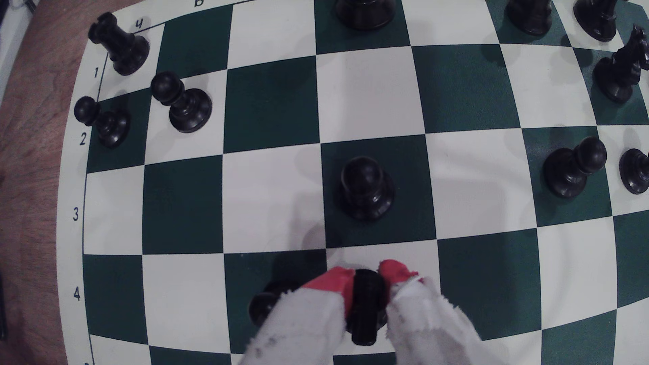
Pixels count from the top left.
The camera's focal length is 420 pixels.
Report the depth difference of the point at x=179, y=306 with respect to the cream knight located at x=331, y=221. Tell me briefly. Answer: I can't answer that: there isn't a cream knight in the photo.
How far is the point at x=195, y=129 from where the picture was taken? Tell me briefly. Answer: The depth is 0.154 m.
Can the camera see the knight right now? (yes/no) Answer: Yes.
